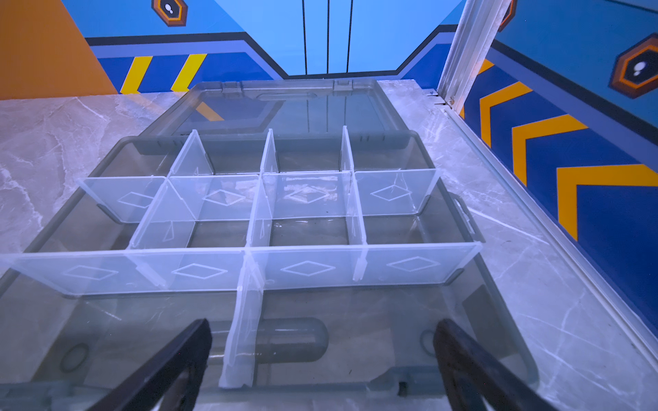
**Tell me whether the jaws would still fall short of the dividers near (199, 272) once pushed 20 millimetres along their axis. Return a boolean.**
True

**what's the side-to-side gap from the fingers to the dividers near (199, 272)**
80 millimetres to the left.

